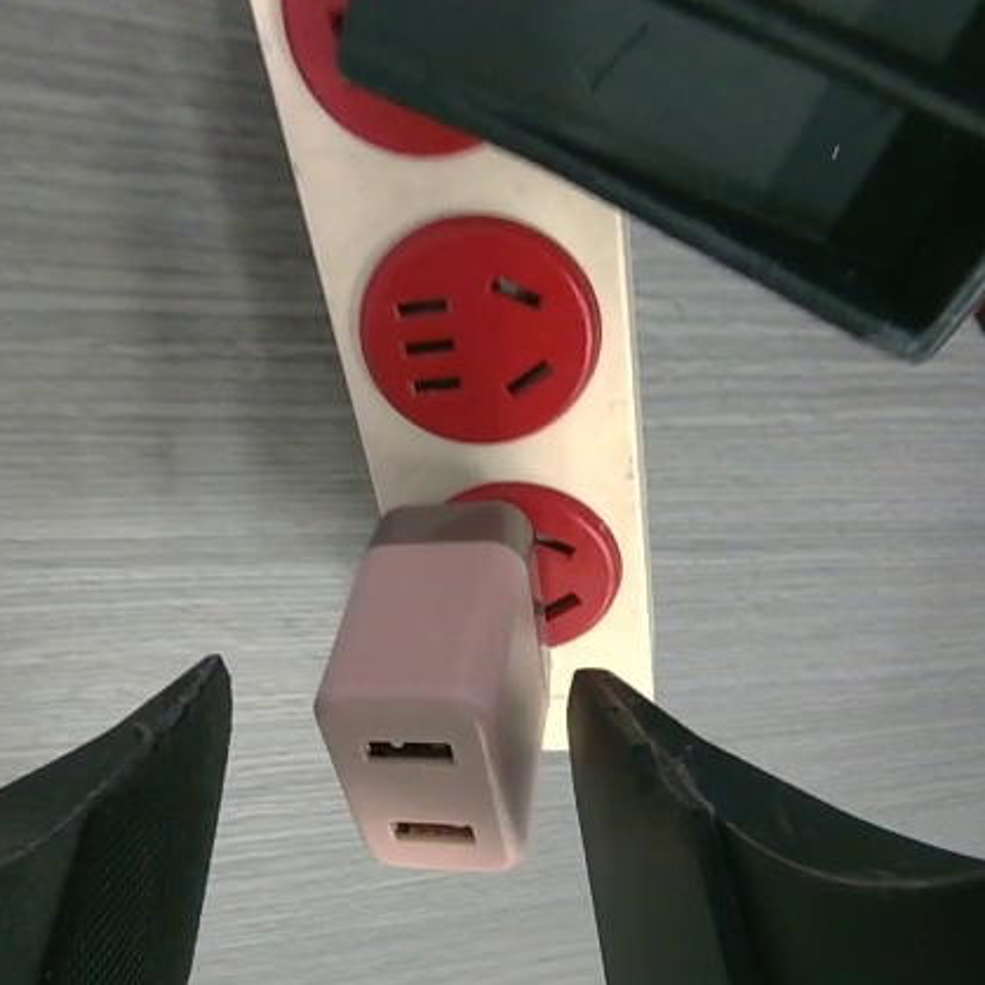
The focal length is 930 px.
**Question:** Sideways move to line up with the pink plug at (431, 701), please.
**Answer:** Right by 0.4 centimetres

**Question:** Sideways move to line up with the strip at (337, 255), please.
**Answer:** Left by 0.9 centimetres

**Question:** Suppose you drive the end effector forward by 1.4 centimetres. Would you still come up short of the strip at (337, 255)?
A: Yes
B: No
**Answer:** A

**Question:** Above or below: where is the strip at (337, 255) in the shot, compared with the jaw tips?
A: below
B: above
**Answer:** B

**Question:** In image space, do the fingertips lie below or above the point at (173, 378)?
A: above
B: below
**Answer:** B

